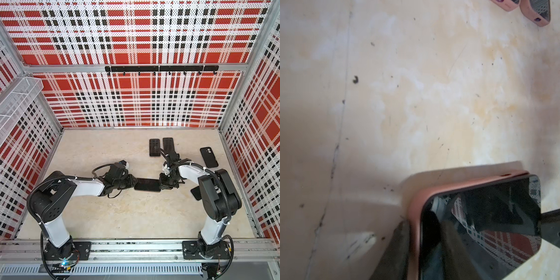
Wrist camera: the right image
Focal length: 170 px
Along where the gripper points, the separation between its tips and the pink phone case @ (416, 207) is 0.3 inches.
